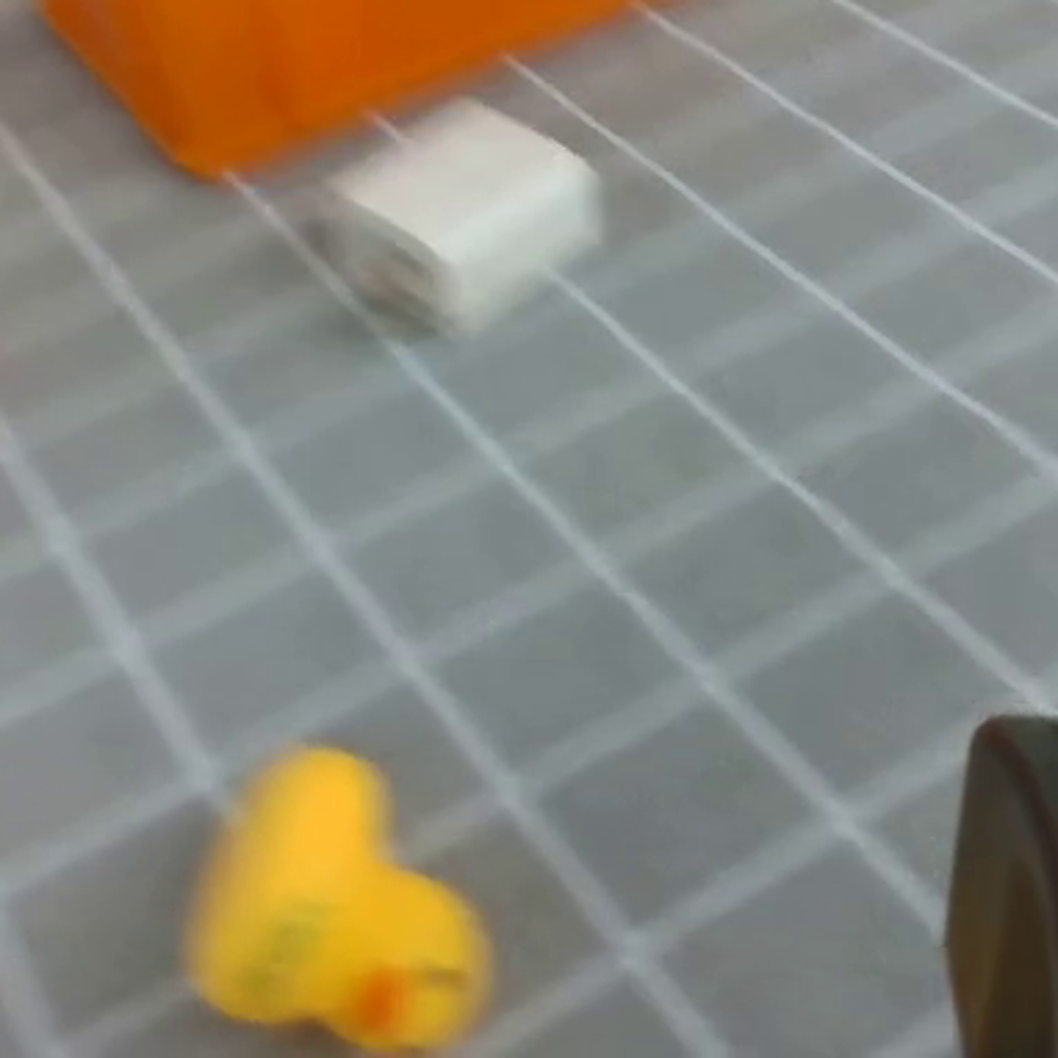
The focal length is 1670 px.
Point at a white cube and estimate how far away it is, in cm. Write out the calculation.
Position in the image: (458, 220)
Edge pixels: (358, 286), (563, 149)
Size in the image = √((563 − 358)² + (286 − 149)²) = 247 px
Physical size ≈ 6.5 cm
Depth = focal length × physical size / size in the image = 1670 × 6.5 / 247 = 43.9 cm
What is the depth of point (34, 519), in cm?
39.9
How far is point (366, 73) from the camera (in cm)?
50.2
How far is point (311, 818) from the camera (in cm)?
27.7
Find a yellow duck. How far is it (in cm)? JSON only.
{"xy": [311, 926], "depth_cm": 26.7}
